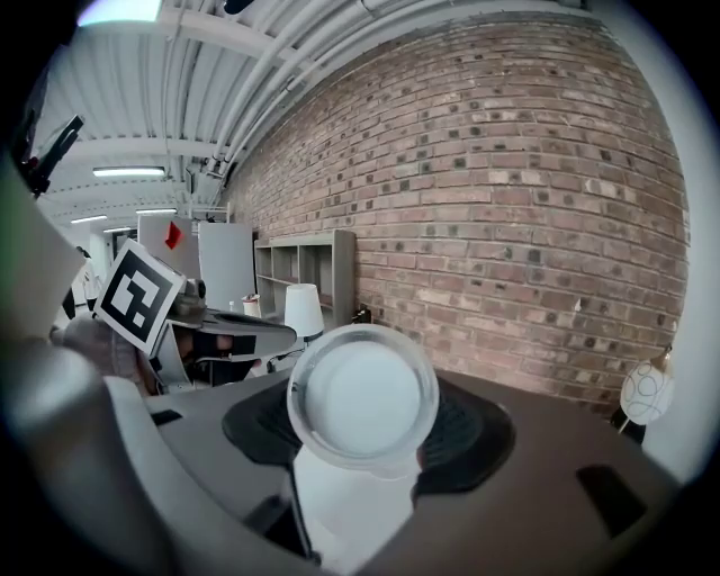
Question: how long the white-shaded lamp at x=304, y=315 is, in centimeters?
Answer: 20.4 cm

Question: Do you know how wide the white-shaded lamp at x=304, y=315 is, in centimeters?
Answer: 13.3 cm

